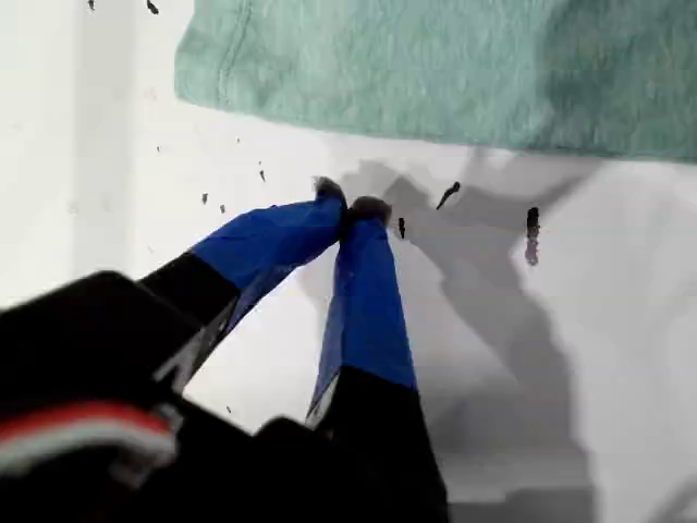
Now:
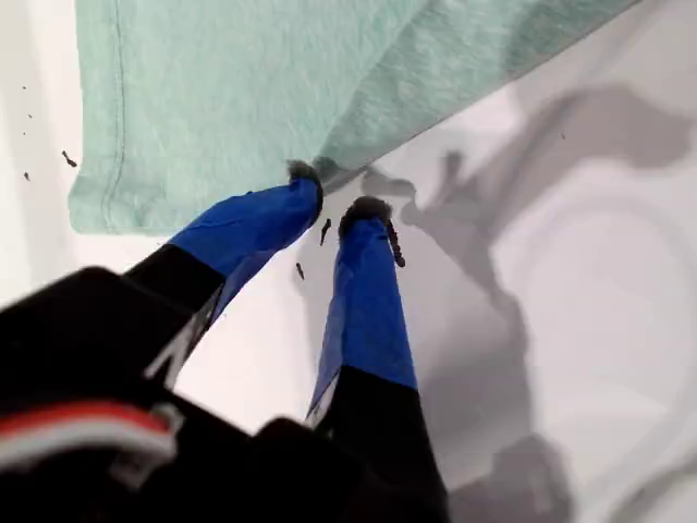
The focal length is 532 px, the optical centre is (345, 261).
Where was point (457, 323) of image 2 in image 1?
[557, 355]
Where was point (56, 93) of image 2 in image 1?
out of view
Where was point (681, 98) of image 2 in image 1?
out of view
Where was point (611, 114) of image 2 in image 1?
out of view
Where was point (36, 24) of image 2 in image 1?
out of view
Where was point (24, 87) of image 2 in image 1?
out of view
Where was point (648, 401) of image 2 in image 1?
out of view
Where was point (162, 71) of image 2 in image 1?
out of view
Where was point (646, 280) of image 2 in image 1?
out of view
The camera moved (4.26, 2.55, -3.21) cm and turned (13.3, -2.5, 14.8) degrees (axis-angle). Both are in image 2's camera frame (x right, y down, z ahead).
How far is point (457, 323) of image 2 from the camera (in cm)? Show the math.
In image 1: (557, 355)
Lens distortion: small
With the camera's turn undone = (557, 355) rotated by (-13.3, 2.5, -14.8) degrees = (633, 425)
Shift in x = 633 − 457 = 176 px
Pixels from centre = 633 − 345 = 288 px
Depth = (focal length × move right − pixels from centre × move ahead) / shift = (532 × 4.26 − 288 × (-3.21)) / 176 = (2266.32 − (-924.48)) / 176 = 3190.8 / 176 = 18.1 cm
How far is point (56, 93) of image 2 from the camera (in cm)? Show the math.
In image 1: out of view, so can't triangulate
Depth by eye ≈ 25.0 cm
